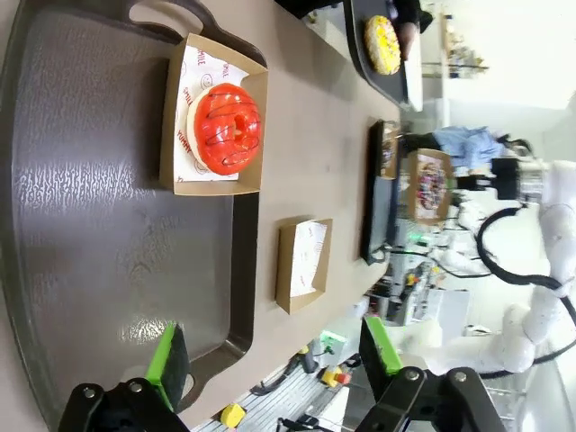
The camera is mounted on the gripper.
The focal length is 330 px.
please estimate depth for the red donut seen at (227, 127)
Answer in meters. 0.302
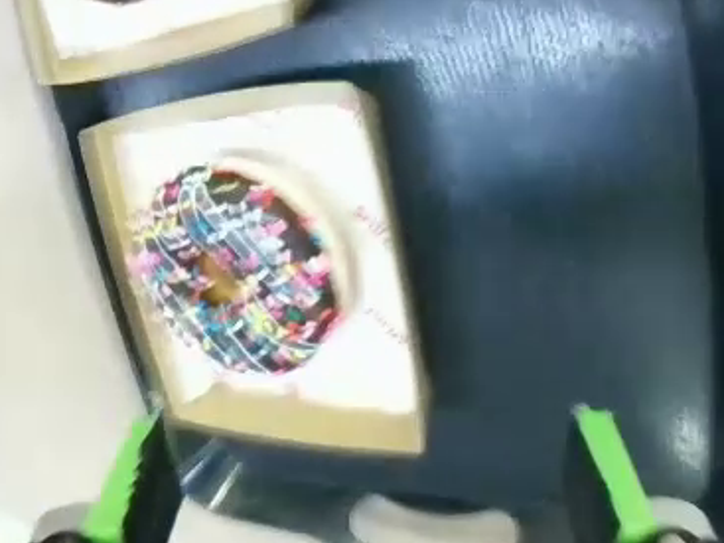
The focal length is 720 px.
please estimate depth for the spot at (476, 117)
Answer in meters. 0.246
